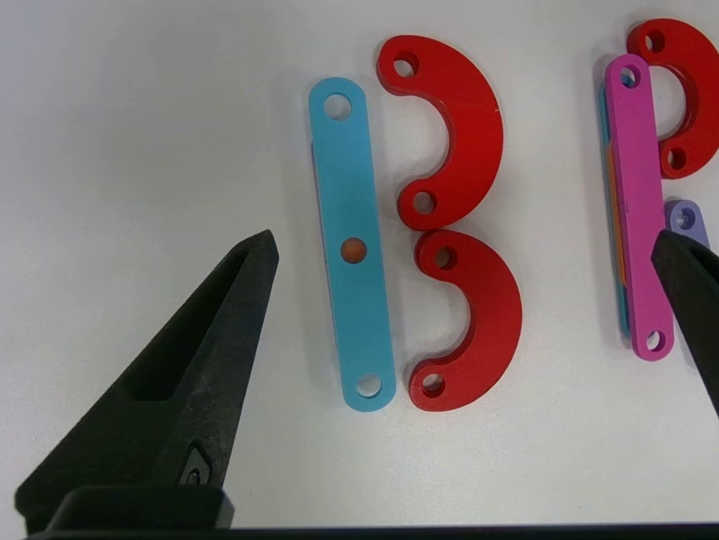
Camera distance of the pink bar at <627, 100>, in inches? Somewhere near 7.8 in.
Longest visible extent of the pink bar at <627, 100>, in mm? Roughly 130 mm at its longest.
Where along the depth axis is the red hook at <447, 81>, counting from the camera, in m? 0.182 m, roughly.
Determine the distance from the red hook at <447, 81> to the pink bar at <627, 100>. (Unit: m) I'd say 0.077 m.
